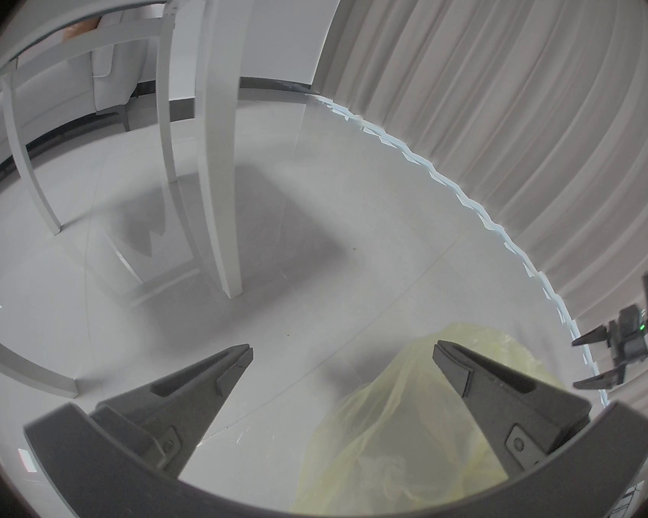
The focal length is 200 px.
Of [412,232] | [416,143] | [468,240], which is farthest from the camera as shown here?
[416,143]

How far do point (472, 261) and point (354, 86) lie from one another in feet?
4.834

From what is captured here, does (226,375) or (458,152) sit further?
(458,152)

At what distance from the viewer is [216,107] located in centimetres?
10.5

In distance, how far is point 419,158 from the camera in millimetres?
1094

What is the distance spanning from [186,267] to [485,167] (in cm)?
133.4

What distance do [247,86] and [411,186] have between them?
1.489 m

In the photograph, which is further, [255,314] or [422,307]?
[422,307]

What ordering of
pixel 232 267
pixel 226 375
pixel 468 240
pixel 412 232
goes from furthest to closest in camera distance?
1. pixel 468 240
2. pixel 412 232
3. pixel 232 267
4. pixel 226 375

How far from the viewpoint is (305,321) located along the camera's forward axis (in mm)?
330

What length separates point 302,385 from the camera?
26.7 centimetres

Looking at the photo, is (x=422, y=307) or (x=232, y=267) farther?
(x=422, y=307)

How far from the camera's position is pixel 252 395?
0.241 meters

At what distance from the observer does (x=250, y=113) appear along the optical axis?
846mm

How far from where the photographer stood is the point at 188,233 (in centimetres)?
36.0

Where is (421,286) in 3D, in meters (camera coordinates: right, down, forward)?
(0.237, 0.069, 0.453)

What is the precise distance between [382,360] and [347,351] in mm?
68

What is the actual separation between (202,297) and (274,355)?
150 millimetres

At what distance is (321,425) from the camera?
238 millimetres

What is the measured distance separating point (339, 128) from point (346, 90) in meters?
0.586

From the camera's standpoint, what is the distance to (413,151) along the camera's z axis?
1.087 metres

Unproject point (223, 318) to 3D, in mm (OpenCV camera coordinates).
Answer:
(-159, 95, 292)

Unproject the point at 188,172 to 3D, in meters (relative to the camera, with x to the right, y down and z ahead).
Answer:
(-0.382, -0.236, 0.464)
